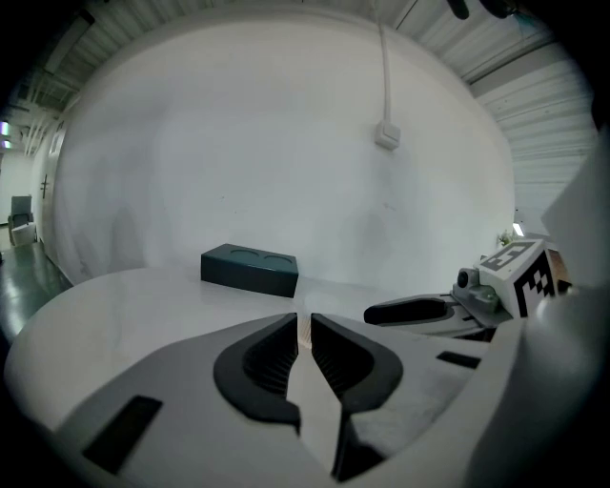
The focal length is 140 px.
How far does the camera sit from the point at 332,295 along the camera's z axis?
0.40 metres

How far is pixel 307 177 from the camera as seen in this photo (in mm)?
441

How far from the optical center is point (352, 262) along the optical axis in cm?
50.8

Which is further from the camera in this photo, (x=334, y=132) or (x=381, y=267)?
(x=381, y=267)

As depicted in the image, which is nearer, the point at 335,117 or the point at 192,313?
the point at 192,313

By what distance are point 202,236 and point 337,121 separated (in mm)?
625

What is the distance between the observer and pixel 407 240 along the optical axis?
518 mm

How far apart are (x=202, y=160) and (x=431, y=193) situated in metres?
0.92

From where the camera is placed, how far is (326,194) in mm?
457

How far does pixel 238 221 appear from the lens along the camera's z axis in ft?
1.46

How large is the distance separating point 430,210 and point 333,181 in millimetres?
465

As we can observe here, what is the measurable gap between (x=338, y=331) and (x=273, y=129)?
1.821 feet

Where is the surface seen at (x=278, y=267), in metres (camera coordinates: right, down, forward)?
(-0.065, 0.058, 0.349)

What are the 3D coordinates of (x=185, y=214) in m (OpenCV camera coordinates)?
(-0.421, -0.102, 0.418)

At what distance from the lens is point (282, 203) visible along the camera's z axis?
1.474ft

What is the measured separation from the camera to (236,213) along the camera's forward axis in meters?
0.44

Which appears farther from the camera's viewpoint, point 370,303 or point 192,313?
point 370,303

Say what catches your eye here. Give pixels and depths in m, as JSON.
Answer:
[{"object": "container", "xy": [306, 330], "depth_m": 0.207}, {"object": "box", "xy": [251, 269], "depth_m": 0.324}]
